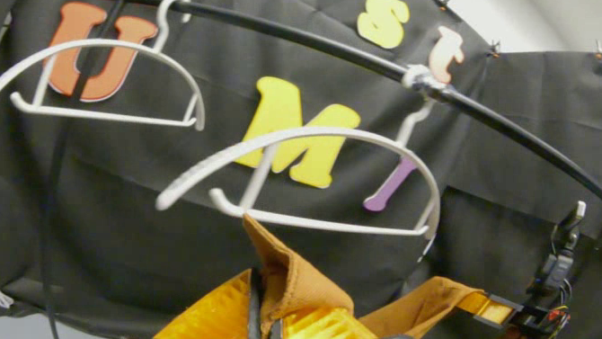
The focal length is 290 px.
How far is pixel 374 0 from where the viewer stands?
2.670ft

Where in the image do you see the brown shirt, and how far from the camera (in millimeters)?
(313, 288), 107 millimeters

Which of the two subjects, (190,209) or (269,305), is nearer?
(269,305)

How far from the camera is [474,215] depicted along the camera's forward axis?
0.958 metres

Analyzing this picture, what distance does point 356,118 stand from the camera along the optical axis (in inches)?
35.74

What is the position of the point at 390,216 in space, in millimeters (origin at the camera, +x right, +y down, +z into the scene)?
(352, 211, 1080)

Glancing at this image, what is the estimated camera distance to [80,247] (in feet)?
2.344

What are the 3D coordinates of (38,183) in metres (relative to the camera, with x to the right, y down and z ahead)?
(-0.806, 0.078, 0.615)

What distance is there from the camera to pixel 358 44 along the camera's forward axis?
0.841m

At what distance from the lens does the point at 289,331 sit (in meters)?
0.087

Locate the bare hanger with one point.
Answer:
(313, 175)

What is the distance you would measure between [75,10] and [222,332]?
933 millimetres

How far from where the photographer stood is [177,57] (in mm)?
674

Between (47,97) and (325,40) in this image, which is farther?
(47,97)

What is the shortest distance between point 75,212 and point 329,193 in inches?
32.60

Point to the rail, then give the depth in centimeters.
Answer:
(325, 44), 25.9 centimeters

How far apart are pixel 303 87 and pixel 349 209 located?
1.635 ft

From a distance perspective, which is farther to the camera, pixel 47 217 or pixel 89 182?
pixel 89 182

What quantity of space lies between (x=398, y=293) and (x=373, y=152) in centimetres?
78.2

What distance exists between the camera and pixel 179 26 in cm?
65.0
